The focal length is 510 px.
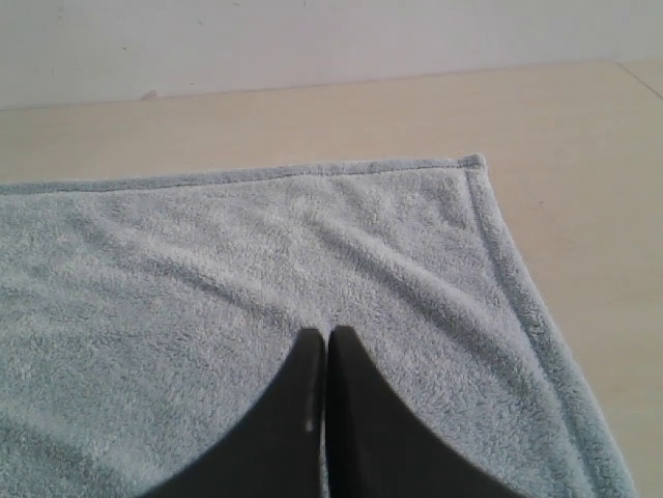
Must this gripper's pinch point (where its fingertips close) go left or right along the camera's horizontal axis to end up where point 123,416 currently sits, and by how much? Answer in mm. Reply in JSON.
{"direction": "left", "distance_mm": 115}

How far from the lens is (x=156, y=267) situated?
1.258ft

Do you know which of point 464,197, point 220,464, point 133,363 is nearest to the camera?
point 220,464

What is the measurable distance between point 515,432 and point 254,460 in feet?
0.78

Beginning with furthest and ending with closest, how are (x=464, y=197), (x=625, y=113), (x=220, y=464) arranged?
(x=625, y=113) > (x=464, y=197) > (x=220, y=464)

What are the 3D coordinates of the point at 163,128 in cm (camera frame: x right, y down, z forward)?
(-18.8, -11.2, 57.8)

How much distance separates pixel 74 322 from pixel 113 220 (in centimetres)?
11.3

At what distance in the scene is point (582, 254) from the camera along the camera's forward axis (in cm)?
36.2

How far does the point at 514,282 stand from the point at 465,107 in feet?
0.89

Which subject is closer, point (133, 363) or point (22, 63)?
point (133, 363)

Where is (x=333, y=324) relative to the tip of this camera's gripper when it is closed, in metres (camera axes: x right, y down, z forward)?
(0.003, 0.030, 0.207)

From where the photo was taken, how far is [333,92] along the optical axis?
61.9cm

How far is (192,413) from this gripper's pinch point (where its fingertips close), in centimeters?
19.8

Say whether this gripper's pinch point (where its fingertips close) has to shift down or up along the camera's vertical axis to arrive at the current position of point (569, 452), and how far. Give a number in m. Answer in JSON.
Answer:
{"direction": "down", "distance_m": 0.079}

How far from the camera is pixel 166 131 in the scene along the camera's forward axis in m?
0.57

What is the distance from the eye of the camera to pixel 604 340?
0.996 feet

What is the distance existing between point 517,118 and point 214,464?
0.53 m

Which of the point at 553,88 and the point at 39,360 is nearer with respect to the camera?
the point at 39,360

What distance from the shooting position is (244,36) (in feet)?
1.96

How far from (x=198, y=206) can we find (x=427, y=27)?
348mm

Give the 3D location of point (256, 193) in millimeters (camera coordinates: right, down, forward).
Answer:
(-65, -30, 452)

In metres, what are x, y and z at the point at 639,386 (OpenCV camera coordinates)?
(0.168, 0.086, 0.279)

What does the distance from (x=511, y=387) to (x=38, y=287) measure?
331 mm

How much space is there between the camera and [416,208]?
1.359 feet

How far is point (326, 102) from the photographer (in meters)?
0.60

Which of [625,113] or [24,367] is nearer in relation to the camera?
[24,367]

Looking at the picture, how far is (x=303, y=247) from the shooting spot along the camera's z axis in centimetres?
38.9
